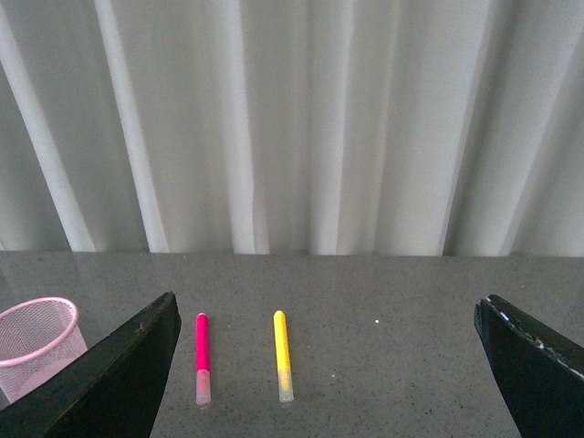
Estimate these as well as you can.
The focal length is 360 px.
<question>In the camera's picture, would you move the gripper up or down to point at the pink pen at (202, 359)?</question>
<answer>Down.</answer>
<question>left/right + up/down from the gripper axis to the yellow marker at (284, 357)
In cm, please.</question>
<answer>Left 1.9cm and down 28.9cm.</answer>
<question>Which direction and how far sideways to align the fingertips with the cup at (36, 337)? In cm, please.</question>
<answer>Left 29.2cm.</answer>
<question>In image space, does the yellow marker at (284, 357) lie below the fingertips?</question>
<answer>Yes.</answer>
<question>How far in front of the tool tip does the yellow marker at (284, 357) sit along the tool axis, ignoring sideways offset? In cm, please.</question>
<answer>22.2cm.</answer>
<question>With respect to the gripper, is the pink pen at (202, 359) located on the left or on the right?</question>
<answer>Left.</answer>
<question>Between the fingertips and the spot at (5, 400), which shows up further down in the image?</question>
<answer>The spot at (5, 400).</answer>
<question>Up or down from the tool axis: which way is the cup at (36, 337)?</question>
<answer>Down.</answer>
